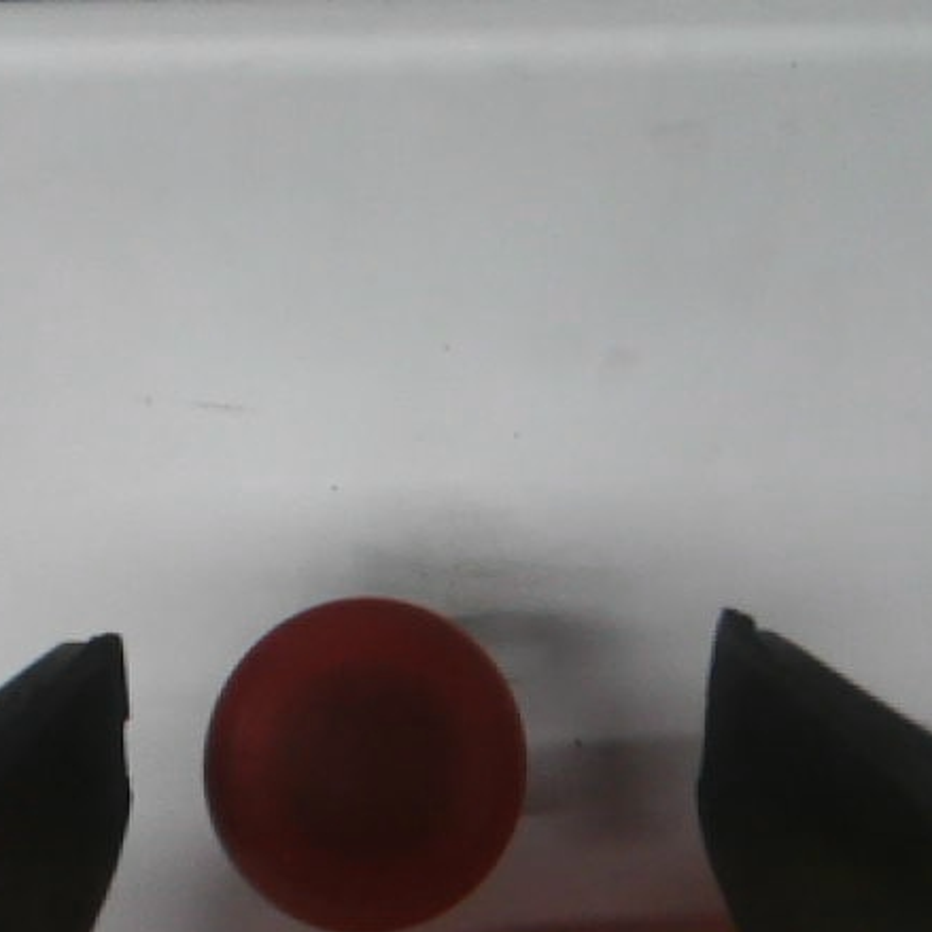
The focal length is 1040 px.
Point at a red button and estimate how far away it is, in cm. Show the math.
Pixel: (366, 741)
Edge pixels: (250, 881), (481, 649)
Size in the image = √((481 − 250)² + (881 − 649)²) = 327 px
Physical size ≈ 3.4 cm
Distance from the camera = focal length × physical size / size in the image = 1040 × 3.4 / 327 = 10.8 cm
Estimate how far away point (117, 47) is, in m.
0.201
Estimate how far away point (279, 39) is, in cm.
20.3
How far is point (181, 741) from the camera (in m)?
0.177
